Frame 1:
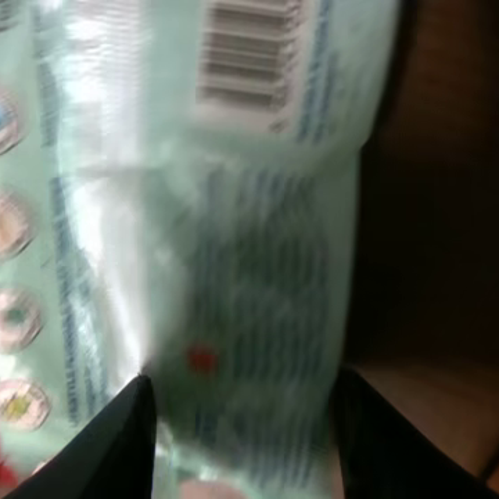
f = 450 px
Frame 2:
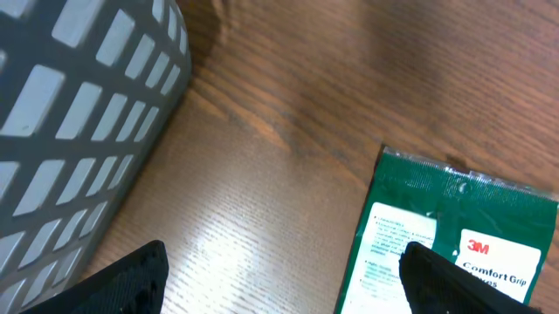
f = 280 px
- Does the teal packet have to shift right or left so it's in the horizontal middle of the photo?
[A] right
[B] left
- B
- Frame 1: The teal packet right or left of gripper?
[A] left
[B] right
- A
